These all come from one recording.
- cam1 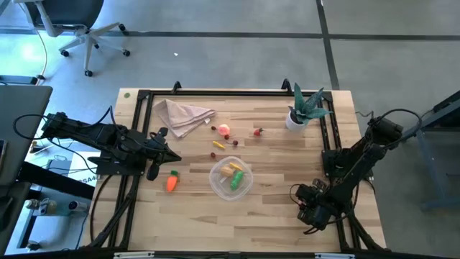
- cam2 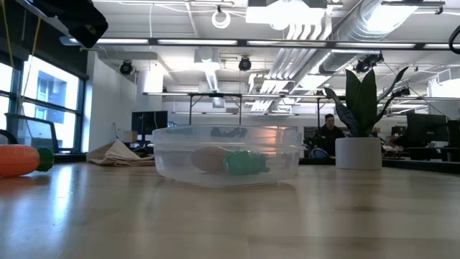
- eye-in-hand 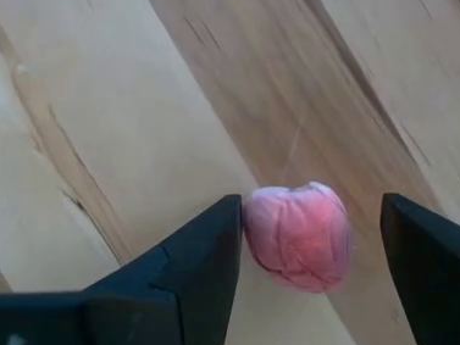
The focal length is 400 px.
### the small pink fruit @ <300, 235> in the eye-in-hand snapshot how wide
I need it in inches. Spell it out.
one inch

